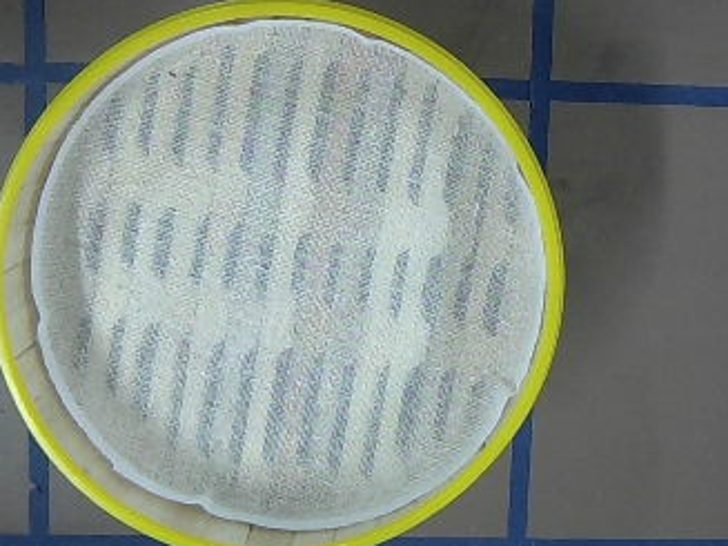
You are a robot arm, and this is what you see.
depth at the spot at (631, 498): 54.2 cm.
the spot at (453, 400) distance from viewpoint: 44.2 cm.
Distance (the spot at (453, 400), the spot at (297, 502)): 8.0 cm.
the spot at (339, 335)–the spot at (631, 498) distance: 20.2 cm.
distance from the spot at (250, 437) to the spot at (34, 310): 10.3 cm.
